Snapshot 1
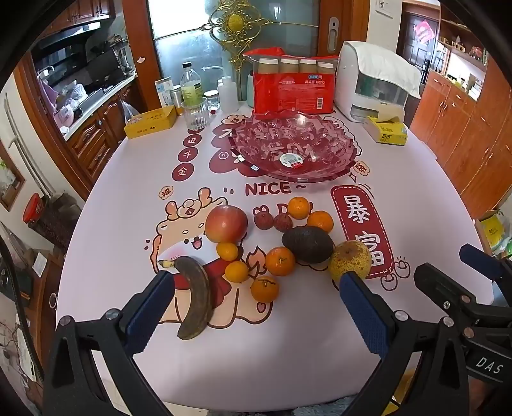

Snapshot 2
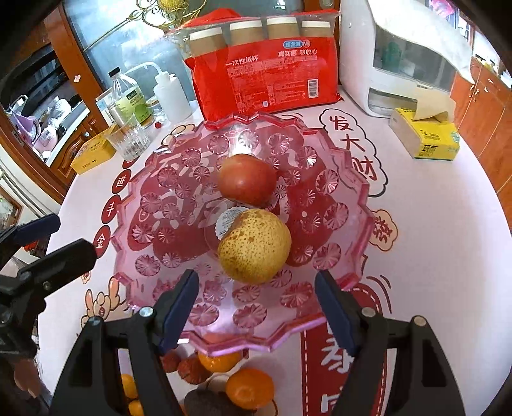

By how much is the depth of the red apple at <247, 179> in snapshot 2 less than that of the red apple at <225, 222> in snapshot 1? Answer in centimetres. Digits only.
8.9
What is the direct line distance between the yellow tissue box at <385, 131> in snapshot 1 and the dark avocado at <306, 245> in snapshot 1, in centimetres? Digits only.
48.7
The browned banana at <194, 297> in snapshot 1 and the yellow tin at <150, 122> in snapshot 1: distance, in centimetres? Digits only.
58.0
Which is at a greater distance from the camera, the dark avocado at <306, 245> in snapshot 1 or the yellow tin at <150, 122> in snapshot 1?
yellow tin
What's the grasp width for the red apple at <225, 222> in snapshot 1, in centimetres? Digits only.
6.5
